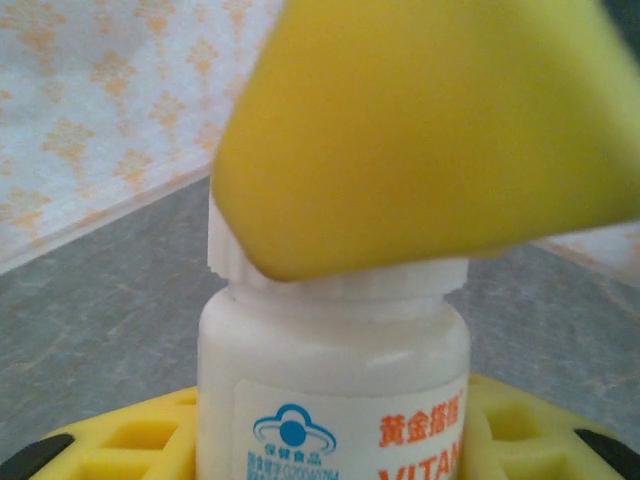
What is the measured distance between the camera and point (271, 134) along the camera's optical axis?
0.04 metres

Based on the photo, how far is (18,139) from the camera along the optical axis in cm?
41.3

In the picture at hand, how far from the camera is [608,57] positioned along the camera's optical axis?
2.9 centimetres

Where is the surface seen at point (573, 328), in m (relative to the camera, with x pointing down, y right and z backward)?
(0.101, 0.299, -0.451)

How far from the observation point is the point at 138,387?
0.34m

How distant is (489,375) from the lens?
0.39 meters

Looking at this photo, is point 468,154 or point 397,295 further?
point 397,295

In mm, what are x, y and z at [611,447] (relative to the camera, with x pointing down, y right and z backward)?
(33, 47, -62)

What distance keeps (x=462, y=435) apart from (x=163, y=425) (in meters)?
0.05

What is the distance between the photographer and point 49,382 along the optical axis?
330 mm

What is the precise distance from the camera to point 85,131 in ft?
1.54

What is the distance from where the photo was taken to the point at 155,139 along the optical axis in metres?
0.56

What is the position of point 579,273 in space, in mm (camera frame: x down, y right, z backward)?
(45, 362, -534)

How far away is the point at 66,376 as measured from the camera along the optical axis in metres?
0.34

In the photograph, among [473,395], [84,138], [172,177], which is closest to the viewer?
[473,395]

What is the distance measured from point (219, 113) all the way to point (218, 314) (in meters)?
0.63

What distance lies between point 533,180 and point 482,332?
44.6 cm

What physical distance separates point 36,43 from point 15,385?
32.7 cm

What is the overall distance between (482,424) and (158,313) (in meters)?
0.38

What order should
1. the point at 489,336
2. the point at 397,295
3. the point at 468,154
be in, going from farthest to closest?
the point at 489,336, the point at 397,295, the point at 468,154

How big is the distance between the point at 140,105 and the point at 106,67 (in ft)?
0.21

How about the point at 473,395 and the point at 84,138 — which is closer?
the point at 473,395

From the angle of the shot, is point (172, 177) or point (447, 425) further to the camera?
point (172, 177)
